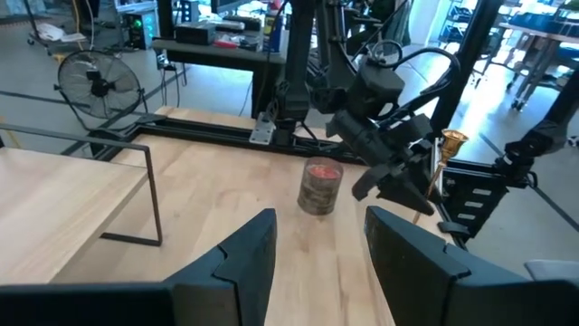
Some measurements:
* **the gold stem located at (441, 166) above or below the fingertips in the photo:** above
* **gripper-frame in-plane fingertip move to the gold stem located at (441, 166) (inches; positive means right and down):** [7.6, 3.2]
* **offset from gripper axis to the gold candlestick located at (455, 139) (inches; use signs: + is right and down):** [7.5, 1.4]
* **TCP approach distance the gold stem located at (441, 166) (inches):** 10.9
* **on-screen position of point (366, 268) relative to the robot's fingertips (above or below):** below
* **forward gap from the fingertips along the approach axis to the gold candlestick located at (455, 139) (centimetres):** 25.4
